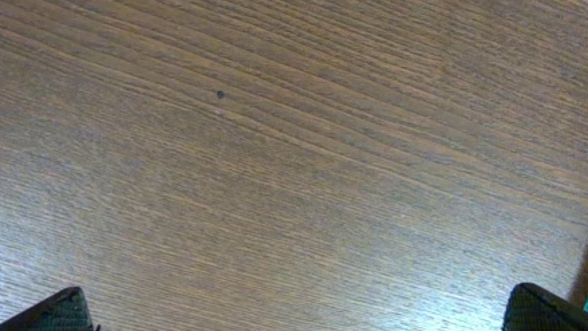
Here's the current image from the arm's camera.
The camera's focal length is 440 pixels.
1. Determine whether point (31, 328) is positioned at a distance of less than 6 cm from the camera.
Nope
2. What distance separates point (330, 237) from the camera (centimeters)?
22.9 cm
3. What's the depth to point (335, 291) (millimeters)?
236 mm
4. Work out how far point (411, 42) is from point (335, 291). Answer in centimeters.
13.5 cm
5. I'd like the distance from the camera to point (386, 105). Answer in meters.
0.212 m
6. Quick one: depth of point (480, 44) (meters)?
0.206 m
